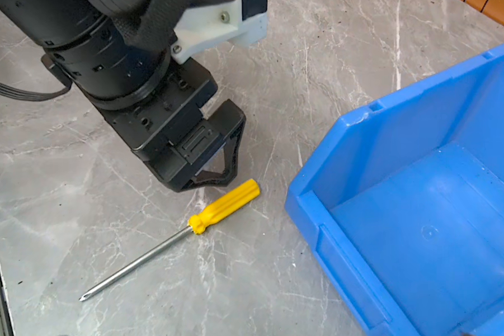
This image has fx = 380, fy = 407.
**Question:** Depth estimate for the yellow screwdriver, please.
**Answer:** It's about 13.2 in away.

